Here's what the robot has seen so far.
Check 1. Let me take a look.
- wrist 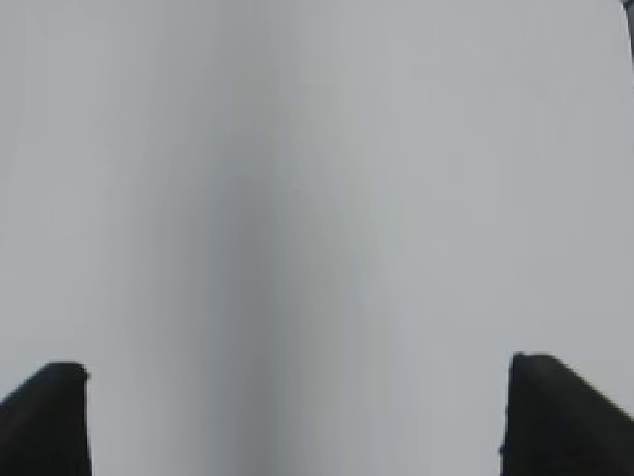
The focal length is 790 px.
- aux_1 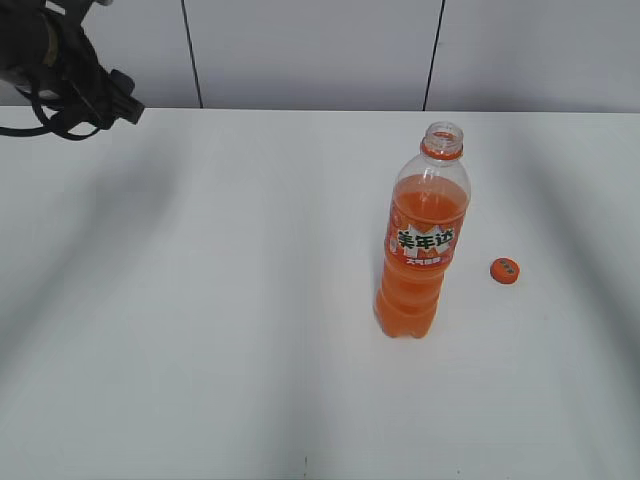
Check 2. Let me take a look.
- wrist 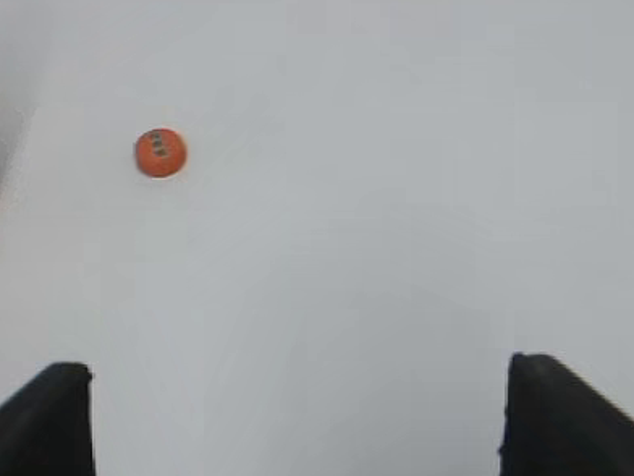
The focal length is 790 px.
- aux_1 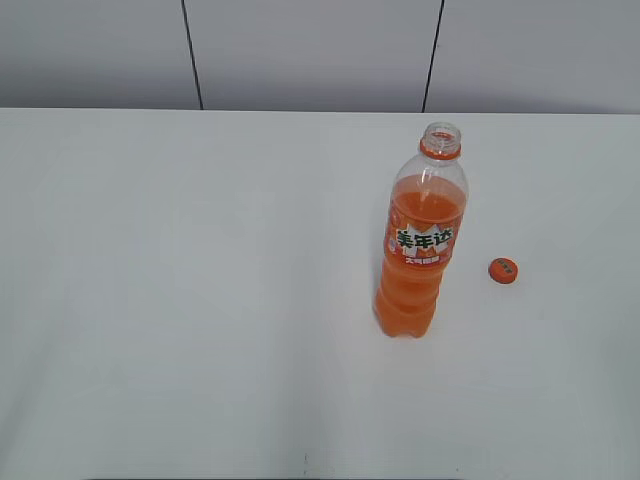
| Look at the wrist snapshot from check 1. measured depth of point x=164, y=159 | 0.43 meters |
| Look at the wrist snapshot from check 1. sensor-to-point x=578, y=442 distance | 0.09 meters |
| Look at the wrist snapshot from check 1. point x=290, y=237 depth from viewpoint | 0.43 meters |
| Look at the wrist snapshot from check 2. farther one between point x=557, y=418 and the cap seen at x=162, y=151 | The cap seen at x=162, y=151 |
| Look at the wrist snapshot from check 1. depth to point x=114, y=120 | 0.42 meters |
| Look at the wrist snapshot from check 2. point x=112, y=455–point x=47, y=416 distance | 0.29 meters |
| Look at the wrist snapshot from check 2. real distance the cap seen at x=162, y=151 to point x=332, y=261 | 0.12 meters |
